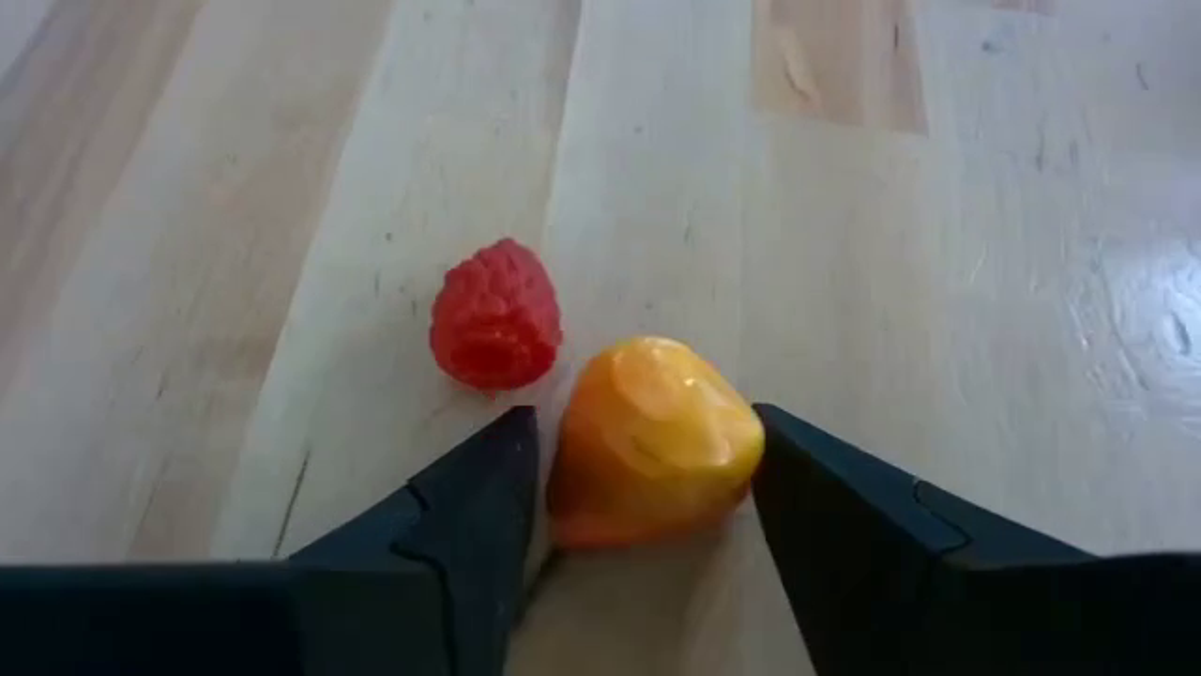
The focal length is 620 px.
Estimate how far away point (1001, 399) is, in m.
0.120
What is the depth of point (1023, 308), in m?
0.129
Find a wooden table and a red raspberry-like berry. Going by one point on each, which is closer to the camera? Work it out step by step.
Wooden table: pixel (901, 224), depth ≈ 13.6 cm
Red raspberry-like berry: pixel (496, 314), depth ≈ 9.8 cm
Compare the depths: 9.8 < 13.6
Closer: red raspberry-like berry
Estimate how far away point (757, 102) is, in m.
0.147
